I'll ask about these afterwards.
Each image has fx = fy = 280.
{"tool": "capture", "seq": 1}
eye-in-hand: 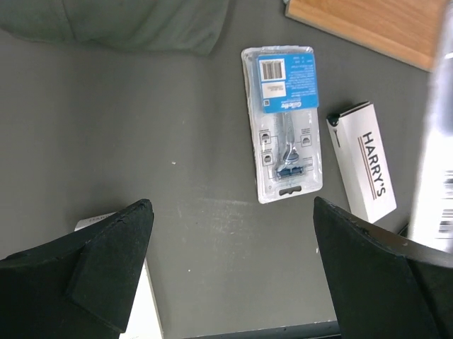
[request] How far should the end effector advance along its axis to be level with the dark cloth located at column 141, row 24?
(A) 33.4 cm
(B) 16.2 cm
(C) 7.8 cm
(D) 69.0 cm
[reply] (B)
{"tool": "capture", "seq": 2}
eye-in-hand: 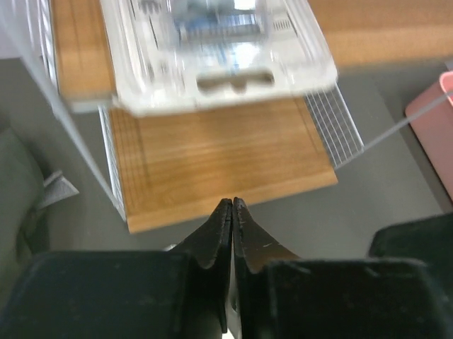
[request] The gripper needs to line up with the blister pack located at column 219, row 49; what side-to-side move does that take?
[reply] left: 0.6 cm
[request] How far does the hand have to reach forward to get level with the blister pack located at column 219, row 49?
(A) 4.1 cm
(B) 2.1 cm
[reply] (A)
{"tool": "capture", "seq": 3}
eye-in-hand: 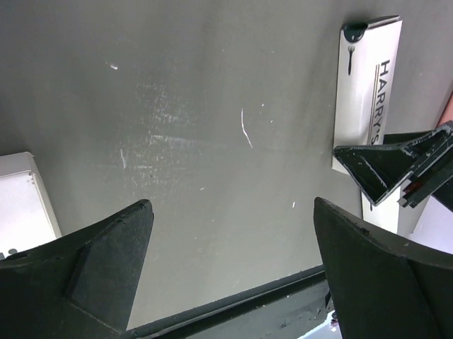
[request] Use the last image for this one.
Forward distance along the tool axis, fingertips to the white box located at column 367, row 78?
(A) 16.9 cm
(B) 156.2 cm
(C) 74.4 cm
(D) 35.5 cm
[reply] (A)
